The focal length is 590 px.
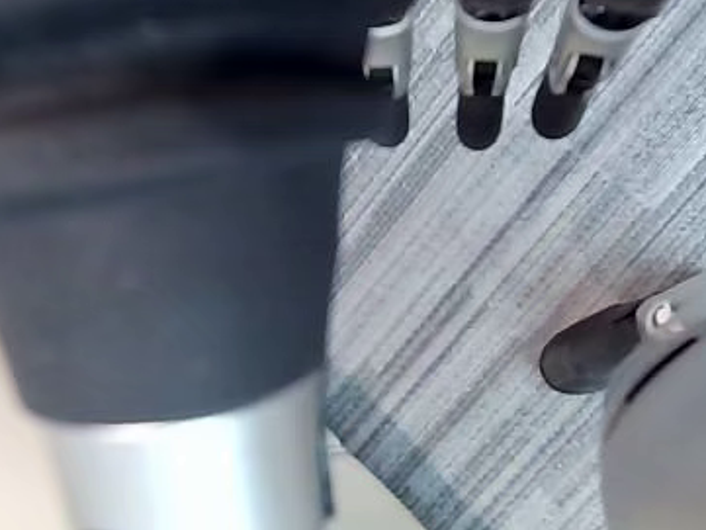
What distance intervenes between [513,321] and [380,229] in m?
0.167

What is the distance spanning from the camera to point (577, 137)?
0.553 metres

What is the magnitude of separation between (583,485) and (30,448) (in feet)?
1.412

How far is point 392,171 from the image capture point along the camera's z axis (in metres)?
0.621

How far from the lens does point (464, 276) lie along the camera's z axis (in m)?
0.576

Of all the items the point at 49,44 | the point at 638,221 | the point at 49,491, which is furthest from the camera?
the point at 638,221

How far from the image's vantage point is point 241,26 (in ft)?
0.153

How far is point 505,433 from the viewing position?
540 mm

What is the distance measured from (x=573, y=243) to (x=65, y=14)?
54.8cm

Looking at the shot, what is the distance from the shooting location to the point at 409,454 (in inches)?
22.49

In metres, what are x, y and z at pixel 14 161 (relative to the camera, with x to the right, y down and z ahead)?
(-0.024, -0.007, 0.044)

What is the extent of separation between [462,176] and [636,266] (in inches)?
7.35

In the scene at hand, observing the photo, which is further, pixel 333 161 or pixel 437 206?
pixel 437 206

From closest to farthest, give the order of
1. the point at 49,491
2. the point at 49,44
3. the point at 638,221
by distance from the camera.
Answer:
the point at 49,44 < the point at 49,491 < the point at 638,221

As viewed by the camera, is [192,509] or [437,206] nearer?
[192,509]

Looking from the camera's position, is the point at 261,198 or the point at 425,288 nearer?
the point at 261,198

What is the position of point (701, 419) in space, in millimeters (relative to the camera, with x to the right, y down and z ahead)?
(101, 45, 164)

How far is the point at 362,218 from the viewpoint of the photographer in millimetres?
627

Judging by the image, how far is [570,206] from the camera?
54.8 cm

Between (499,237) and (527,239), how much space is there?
0.026 meters

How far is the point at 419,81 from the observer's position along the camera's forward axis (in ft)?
2.050

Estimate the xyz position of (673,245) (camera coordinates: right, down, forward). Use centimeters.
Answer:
(28.7, -1.8, 50.9)
